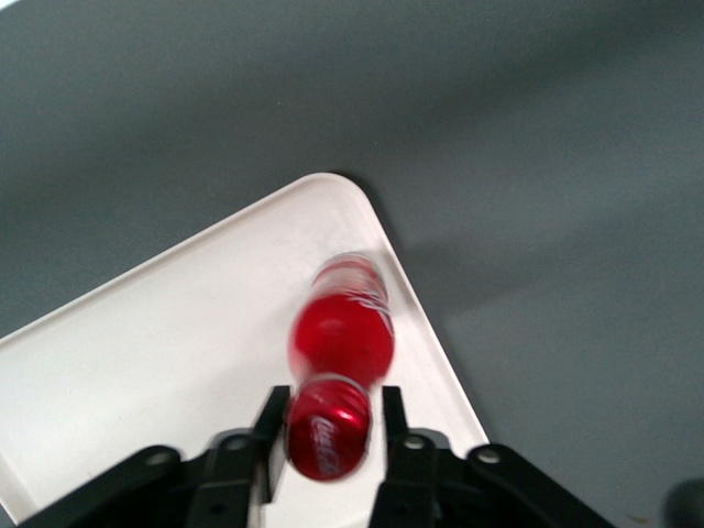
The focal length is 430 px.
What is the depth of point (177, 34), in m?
0.28
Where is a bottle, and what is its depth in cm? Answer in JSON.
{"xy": [341, 338], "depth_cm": 17.5}
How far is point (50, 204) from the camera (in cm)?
29.9
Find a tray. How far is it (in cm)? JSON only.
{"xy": [167, 356], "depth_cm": 31.4}
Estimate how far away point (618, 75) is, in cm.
27.1
